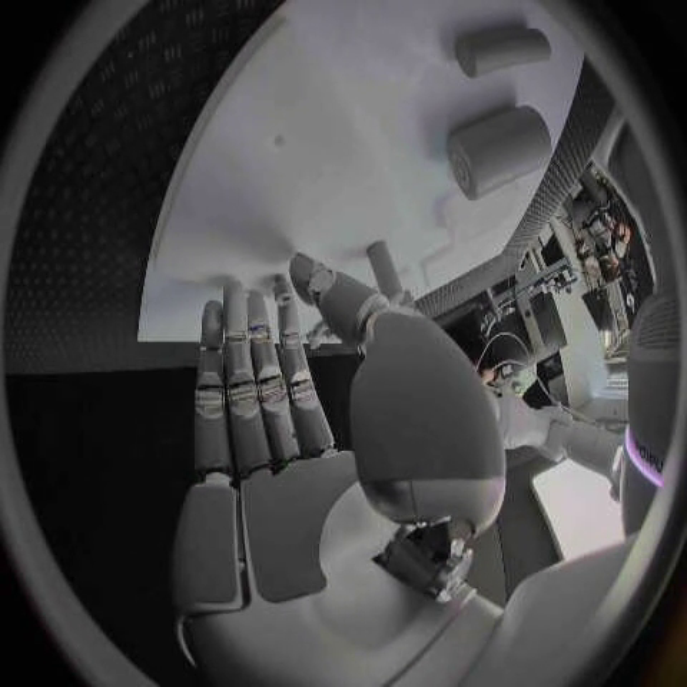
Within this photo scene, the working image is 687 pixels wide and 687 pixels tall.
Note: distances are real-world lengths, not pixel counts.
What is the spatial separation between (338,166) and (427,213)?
0.313 ft

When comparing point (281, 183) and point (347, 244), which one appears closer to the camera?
point (281, 183)

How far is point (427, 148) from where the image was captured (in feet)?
0.263

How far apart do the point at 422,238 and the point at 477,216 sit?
67 millimetres

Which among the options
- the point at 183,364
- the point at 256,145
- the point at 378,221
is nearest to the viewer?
the point at 256,145

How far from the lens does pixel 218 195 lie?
6.3 cm

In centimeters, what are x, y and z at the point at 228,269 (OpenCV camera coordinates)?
(-6.8, -3.6, 10.4)

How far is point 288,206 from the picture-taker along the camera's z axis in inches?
3.32

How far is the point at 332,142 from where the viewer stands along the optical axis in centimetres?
6.4

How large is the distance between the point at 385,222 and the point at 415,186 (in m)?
0.029

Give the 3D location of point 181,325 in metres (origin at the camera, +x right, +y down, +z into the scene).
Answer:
(-0.143, -0.012, 0.140)

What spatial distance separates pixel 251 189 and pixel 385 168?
0.069 m

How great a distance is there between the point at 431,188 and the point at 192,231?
14.8 centimetres

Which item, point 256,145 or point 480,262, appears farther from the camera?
point 480,262

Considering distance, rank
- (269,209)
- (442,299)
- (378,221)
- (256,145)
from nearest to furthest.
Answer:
1. (256,145)
2. (269,209)
3. (378,221)
4. (442,299)

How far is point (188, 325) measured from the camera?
145 mm

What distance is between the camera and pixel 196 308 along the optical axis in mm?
128

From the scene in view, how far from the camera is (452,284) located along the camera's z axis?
0.366 m

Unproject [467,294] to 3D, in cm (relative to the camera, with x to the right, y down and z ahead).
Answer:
(41.2, -12.3, 52.4)

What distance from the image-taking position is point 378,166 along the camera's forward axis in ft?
0.272

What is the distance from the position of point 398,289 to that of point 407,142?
7.5cm

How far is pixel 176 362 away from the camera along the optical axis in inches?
8.60

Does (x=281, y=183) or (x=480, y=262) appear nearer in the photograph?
(x=281, y=183)
